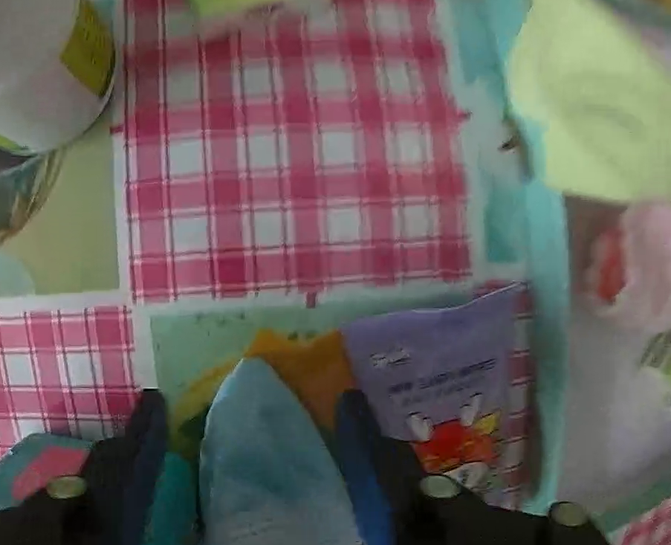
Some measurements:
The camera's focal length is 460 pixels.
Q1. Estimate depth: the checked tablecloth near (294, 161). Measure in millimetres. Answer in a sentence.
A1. The checked tablecloth near (294, 161) sits 154 millimetres from the camera.

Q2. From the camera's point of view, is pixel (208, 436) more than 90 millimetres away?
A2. yes

